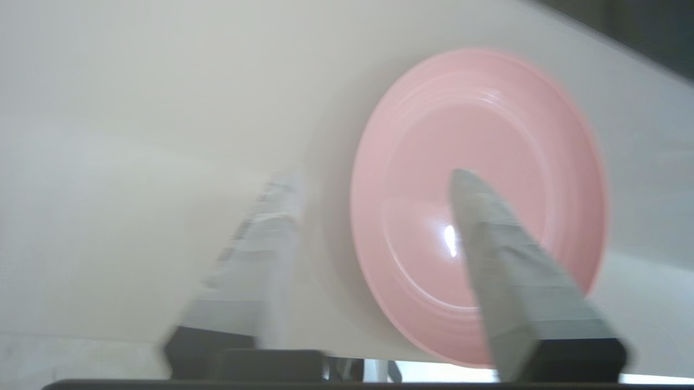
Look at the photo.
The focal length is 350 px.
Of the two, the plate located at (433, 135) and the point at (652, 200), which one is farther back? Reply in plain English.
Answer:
The point at (652, 200) is the farther one.
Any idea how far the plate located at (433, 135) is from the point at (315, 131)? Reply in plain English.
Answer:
They're about 7.8 centimeters apart.
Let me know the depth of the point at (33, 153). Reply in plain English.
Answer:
Roughly 16.1 centimeters from the viewpoint.
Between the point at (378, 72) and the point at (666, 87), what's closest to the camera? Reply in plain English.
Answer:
Looks like the point at (378, 72).
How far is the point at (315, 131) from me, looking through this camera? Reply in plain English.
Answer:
Roughly 20.8 centimeters.
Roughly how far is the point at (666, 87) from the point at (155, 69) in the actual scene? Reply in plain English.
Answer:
42.8 centimeters or so.
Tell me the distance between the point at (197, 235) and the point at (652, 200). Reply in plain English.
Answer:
Best guess: 37.7 centimeters.
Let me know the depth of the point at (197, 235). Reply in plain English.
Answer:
Looks like 18.4 centimeters.
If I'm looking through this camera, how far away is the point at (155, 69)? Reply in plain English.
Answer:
Maybe 18.0 centimeters.
